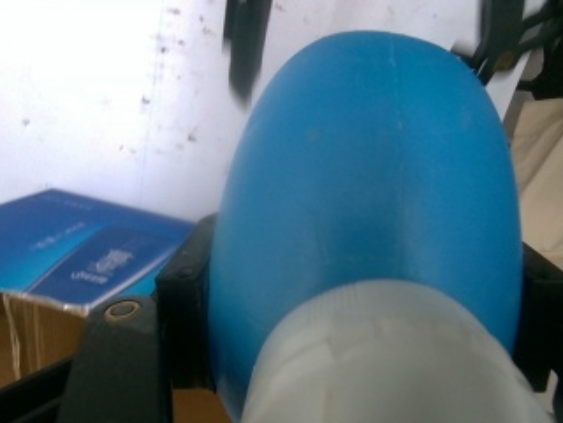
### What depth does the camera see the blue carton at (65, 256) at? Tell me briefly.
0.288 meters or so.

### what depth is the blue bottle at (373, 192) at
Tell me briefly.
0.067 meters, roughly.

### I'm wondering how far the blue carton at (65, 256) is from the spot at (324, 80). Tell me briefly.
Around 0.274 meters.

